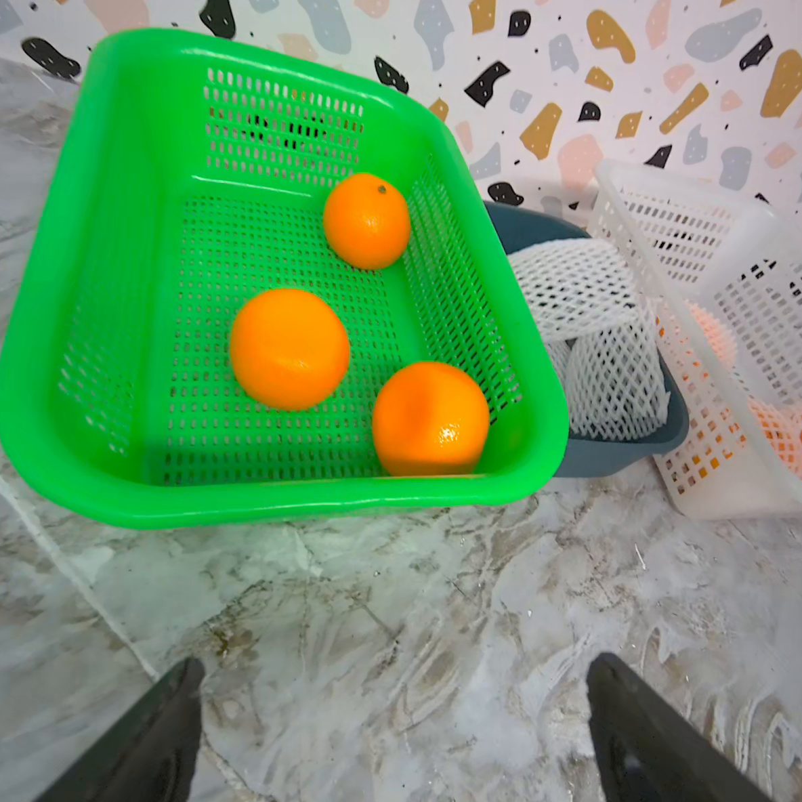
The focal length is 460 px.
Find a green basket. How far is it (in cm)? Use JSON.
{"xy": [276, 502], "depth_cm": 18.9}
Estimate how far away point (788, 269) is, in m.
0.47
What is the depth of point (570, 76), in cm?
46.4
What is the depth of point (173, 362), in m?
0.30
